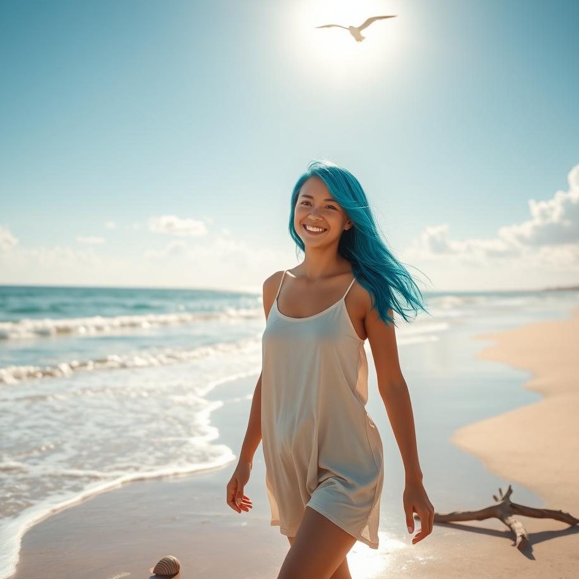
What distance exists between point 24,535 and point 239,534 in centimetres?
157

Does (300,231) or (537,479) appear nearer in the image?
(300,231)

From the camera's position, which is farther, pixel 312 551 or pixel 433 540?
pixel 433 540

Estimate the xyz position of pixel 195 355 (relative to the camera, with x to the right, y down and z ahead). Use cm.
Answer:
(-239, 168, 1514)

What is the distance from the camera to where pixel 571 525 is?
13.6 ft

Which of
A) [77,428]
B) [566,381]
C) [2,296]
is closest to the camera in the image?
[77,428]

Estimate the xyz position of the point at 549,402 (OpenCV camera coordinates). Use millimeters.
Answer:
(3669, 1587, 8377)

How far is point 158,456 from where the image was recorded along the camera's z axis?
20.6ft

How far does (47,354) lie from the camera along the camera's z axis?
15.6 meters

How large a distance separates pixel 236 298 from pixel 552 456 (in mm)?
67318

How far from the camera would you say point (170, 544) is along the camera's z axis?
4.15 meters

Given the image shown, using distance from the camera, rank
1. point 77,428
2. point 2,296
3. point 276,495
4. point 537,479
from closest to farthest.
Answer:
point 276,495 < point 537,479 < point 77,428 < point 2,296

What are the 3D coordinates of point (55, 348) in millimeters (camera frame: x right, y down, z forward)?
(-6796, 1715, 17328)

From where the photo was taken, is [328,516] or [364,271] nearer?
[328,516]

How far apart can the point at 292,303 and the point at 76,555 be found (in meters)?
2.59

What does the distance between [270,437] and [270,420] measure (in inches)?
2.8

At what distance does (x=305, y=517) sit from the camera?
2260mm

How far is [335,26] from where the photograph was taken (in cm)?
658

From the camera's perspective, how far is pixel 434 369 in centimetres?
1167

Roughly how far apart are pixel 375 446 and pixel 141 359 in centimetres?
1255

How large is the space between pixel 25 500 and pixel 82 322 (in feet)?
82.7

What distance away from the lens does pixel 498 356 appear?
45.3ft

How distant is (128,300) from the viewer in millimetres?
58082
